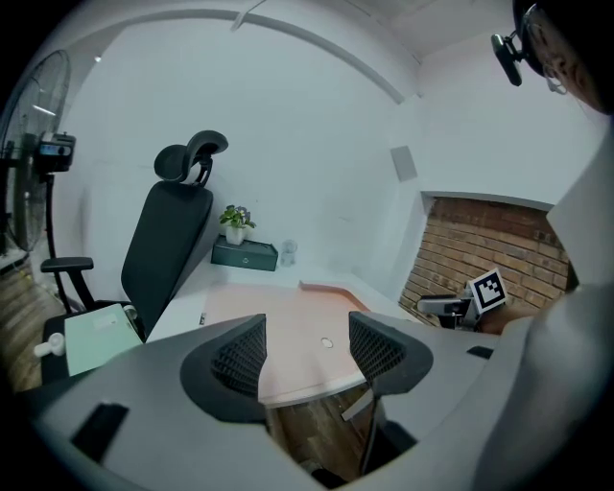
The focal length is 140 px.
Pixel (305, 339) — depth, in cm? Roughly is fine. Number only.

27

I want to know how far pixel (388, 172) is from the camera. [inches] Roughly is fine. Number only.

32

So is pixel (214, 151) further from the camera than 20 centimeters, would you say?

Yes.

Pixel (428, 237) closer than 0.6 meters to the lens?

No.

